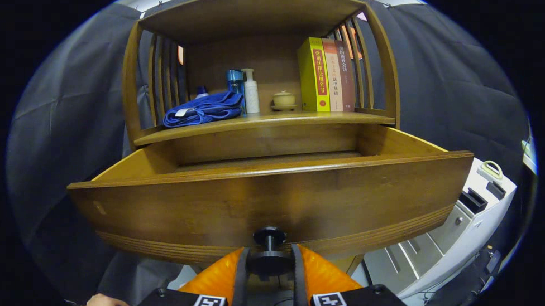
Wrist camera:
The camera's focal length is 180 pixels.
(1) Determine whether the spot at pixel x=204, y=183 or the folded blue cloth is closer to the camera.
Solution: the spot at pixel x=204, y=183
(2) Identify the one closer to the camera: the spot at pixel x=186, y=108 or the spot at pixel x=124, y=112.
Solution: the spot at pixel x=124, y=112
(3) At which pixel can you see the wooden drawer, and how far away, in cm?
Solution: x=271, y=192, 13.7 centimetres
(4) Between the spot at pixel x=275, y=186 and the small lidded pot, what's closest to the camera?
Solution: the spot at pixel x=275, y=186
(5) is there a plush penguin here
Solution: no
